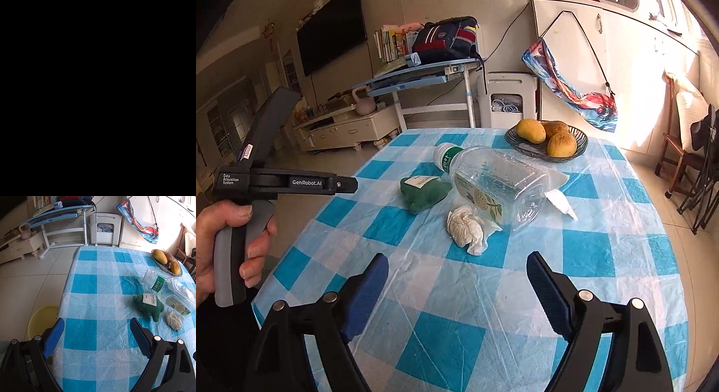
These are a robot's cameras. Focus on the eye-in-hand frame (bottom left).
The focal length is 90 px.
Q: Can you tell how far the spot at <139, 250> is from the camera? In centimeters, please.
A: around 110.1cm
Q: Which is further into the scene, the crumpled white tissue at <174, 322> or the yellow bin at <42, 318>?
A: the yellow bin
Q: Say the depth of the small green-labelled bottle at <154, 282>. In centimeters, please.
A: around 17.3cm
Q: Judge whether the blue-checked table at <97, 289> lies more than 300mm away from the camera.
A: no
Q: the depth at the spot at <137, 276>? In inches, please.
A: around 9.0in
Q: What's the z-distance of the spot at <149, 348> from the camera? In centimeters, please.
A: around 6.1cm
